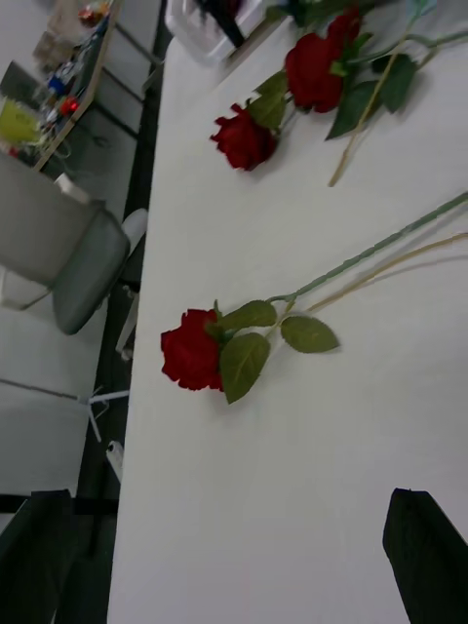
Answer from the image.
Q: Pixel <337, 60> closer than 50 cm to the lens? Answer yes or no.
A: yes
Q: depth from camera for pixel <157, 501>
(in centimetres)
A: 40.8 cm
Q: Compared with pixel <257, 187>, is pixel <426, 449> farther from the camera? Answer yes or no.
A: no
